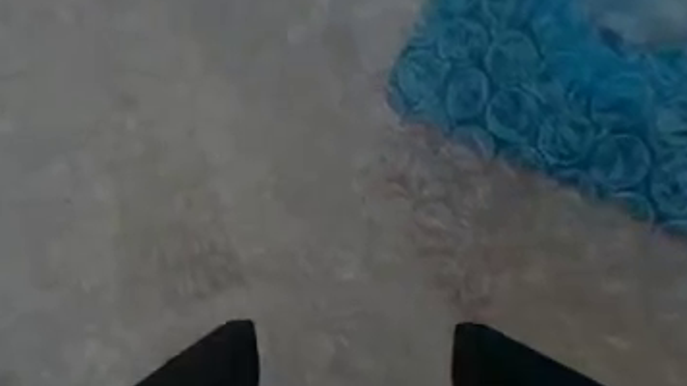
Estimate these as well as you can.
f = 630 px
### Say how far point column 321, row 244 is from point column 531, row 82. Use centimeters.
My estimate is 6 cm.

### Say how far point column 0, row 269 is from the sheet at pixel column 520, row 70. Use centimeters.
My estimate is 13 cm.

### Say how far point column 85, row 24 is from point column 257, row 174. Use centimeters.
My estimate is 7 cm.

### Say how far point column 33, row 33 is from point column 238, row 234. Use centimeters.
My estimate is 8 cm.

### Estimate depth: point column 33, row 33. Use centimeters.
Close to 17 cm.

